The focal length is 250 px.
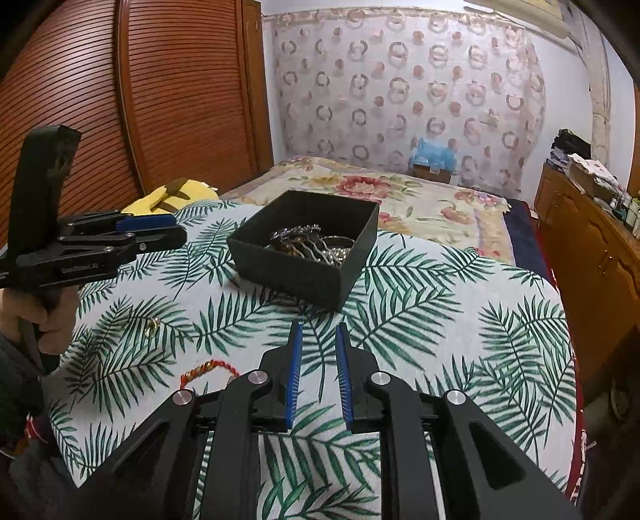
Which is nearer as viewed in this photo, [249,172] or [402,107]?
[249,172]

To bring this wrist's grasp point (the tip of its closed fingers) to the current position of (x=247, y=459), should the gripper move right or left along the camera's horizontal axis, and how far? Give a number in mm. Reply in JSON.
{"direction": "left", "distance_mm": 19}

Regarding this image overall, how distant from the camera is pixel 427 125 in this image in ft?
5.207

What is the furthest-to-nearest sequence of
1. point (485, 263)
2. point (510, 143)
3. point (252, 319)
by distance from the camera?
point (510, 143), point (485, 263), point (252, 319)

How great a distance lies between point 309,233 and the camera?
0.289 meters

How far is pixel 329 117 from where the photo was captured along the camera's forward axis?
185.9cm

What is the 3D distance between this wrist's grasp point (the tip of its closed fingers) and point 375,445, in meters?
0.095

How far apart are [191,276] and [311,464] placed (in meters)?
0.256

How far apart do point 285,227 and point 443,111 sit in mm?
1919

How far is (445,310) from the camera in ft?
0.727

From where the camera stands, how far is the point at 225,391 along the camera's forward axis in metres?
0.068

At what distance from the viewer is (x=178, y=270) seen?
30.1cm

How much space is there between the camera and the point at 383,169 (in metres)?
1.977

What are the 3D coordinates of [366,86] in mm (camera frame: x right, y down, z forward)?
(383, -1484, 1566)

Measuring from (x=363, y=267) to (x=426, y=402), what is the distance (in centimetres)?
21.4

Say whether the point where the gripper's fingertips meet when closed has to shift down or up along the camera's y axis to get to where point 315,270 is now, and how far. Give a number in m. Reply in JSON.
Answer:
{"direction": "up", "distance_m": 0.036}

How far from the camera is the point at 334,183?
1216 mm

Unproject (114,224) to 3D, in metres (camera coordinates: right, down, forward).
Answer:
(-0.181, -0.040, 0.160)

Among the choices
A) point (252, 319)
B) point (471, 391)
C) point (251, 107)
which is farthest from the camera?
point (251, 107)

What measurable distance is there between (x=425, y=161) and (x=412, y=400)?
2.009 metres

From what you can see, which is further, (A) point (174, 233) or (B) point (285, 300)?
(B) point (285, 300)

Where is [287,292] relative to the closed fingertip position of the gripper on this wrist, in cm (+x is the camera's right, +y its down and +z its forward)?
(-3.3, -1.4, 12.2)

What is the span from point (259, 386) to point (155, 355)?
200mm

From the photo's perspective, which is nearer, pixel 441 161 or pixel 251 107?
pixel 251 107

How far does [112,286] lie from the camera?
0.931ft

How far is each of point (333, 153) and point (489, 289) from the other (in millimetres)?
2132

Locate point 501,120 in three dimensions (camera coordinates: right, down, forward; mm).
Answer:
(1394, -1141, 1226)
